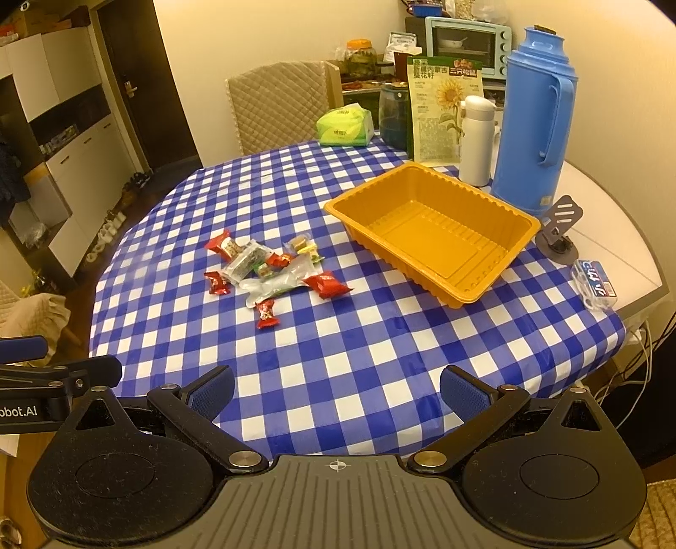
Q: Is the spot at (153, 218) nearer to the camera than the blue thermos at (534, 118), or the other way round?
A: the blue thermos at (534, 118)
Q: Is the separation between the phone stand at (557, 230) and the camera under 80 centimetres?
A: yep
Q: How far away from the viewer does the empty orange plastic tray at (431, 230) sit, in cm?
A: 51.6 centimetres
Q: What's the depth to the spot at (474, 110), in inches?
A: 19.0 inches
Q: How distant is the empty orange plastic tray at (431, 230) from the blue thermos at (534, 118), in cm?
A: 27.0 centimetres
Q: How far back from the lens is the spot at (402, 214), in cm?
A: 55.0 centimetres
